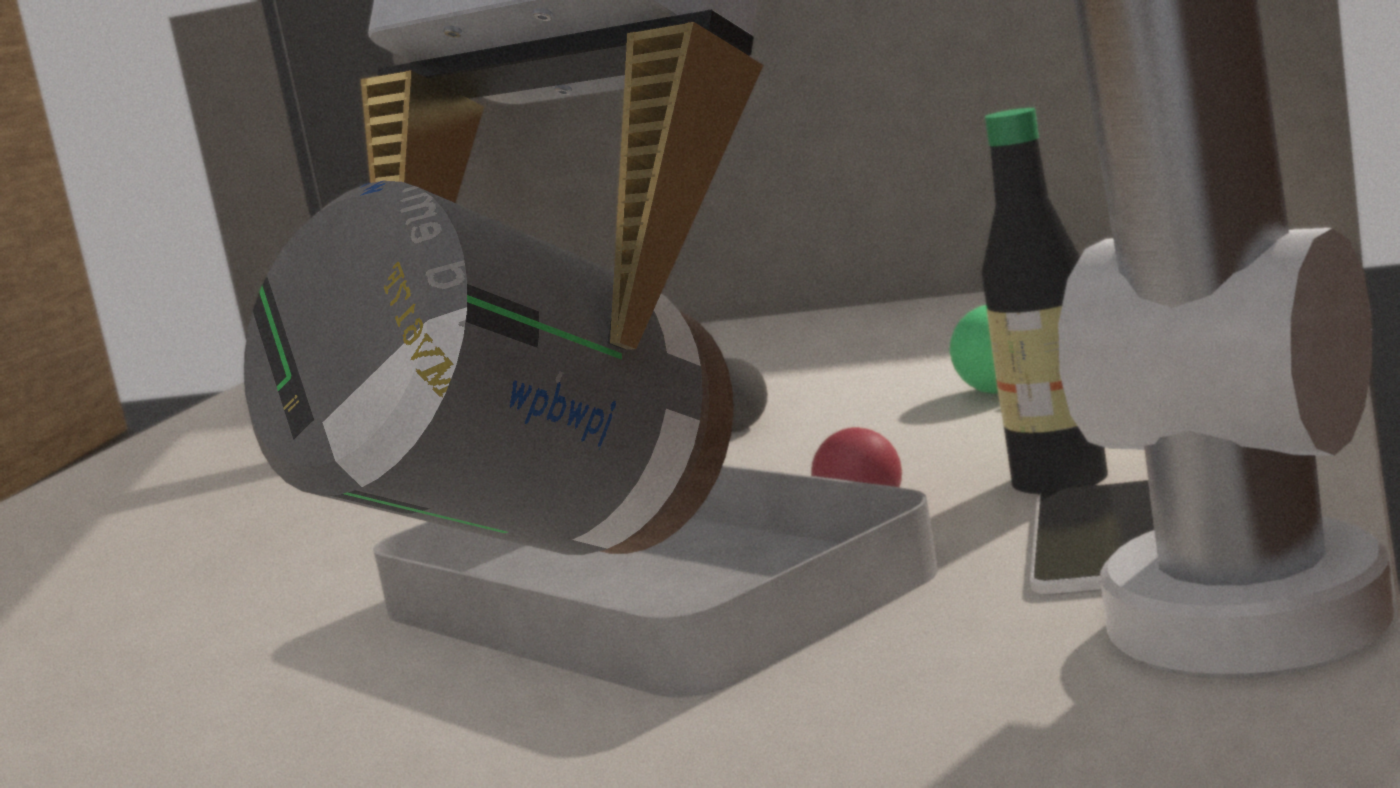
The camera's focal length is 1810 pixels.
Estimate the distance that separates the jar at [478, 380] and the tray at [674, 580].
Options: 30.6 cm | 303.0 cm | 141.1 cm | 65.7 cm
Answer: 65.7 cm
Can you tell how far the jar at [478, 380] is from the camera?
Options: 42.2 cm | 62.6 cm
Answer: 42.2 cm
Estimate the camera's range to the bottle at [1031, 315].
Options: 108.3 cm | 25.9 cm | 53.0 cm | 221.7 cm
Answer: 108.3 cm
Give an estimate of the distance between the bottle at [1031, 315] and the phone at [1085, 533].
Options: 22.5 cm | 14.7 cm
Answer: 14.7 cm
